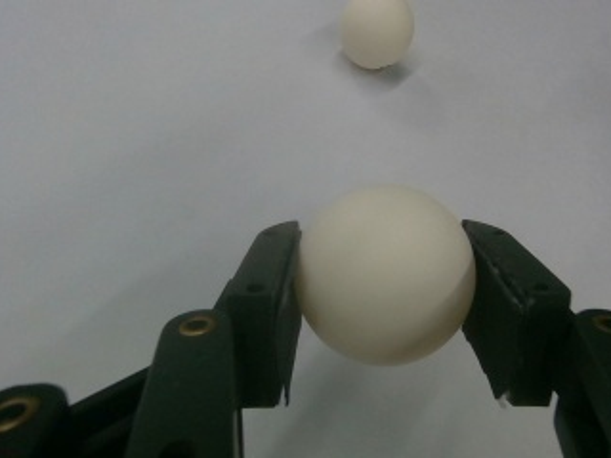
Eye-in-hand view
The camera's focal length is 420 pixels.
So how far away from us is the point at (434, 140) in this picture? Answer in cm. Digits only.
20.8
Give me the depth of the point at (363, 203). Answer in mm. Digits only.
75
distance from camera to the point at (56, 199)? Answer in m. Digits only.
0.170
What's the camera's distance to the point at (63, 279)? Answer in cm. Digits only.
15.4
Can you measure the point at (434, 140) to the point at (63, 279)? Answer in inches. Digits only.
6.8
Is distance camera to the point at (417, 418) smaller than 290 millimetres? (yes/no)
Yes
